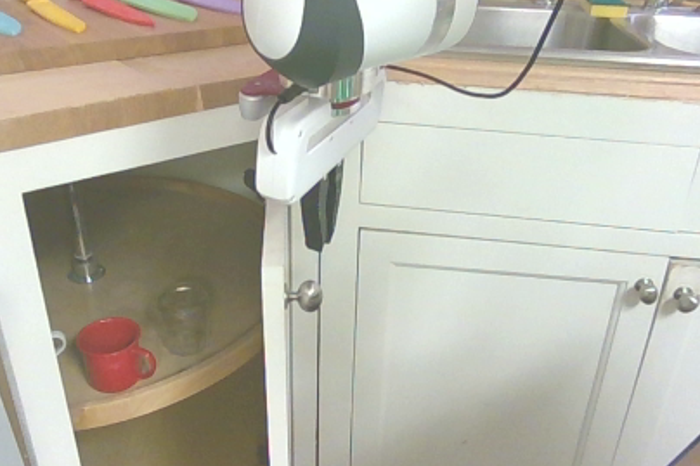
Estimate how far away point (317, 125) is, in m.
0.576
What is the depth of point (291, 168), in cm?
55.2
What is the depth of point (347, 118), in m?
0.631
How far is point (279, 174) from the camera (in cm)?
55.2
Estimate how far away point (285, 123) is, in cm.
54.0
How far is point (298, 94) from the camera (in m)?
0.556
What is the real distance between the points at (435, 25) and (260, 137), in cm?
16.8
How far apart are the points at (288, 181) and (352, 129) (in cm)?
12.4
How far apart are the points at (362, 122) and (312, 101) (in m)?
0.108
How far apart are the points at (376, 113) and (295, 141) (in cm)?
17.6
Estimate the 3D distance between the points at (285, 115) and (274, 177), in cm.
5.2
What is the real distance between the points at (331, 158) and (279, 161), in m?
0.086
